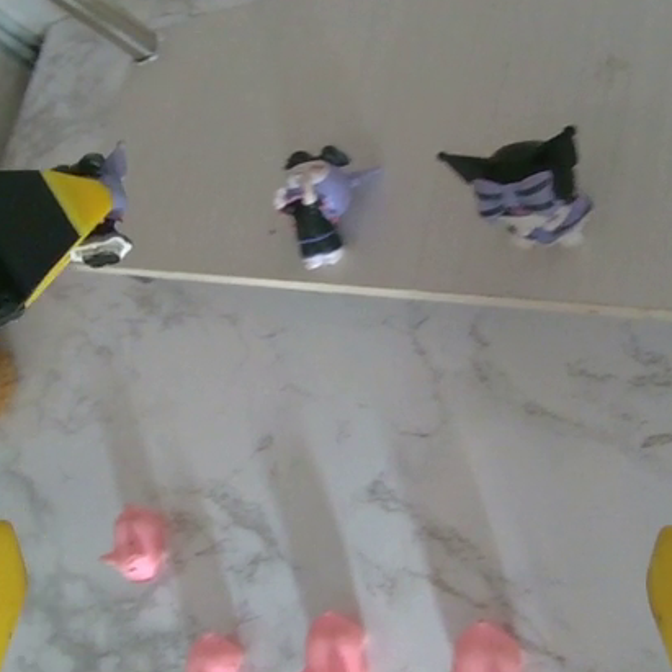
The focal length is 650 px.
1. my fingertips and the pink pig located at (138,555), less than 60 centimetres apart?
yes
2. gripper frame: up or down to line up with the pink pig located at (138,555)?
down
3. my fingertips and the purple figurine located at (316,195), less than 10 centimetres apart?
no
